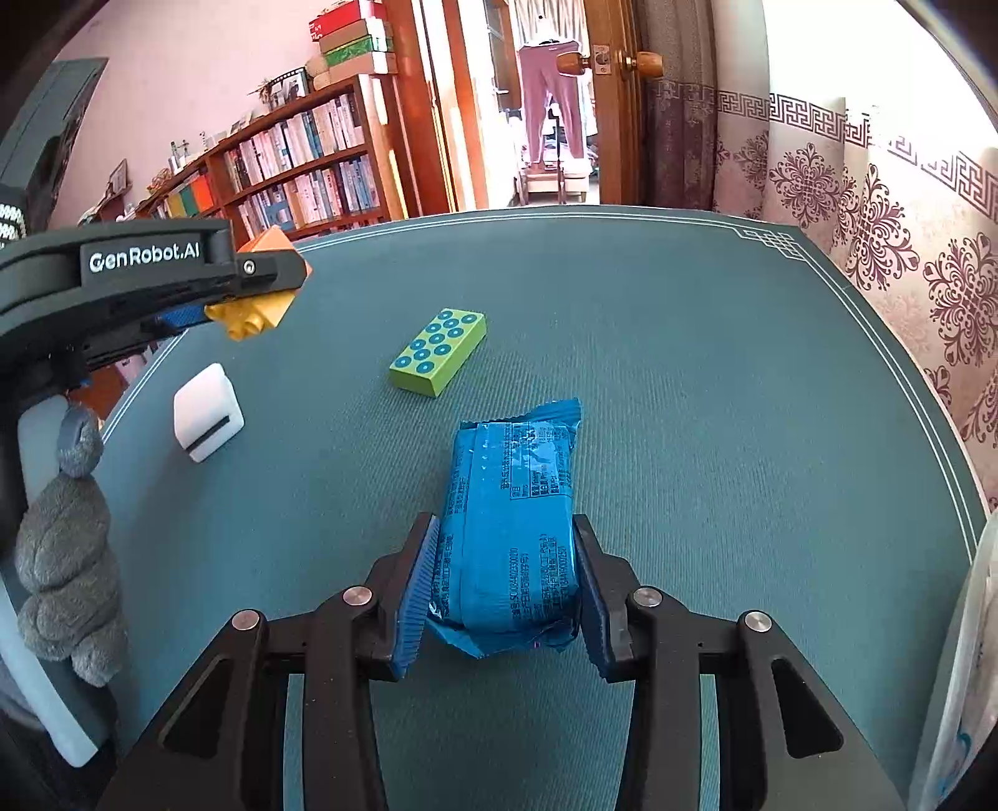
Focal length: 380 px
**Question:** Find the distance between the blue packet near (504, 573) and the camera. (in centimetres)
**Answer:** 10.1cm

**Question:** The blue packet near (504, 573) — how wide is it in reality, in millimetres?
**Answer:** 39mm

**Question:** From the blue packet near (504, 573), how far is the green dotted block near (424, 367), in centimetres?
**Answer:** 12.6cm

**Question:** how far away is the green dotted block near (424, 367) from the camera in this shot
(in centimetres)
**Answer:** 19.8cm

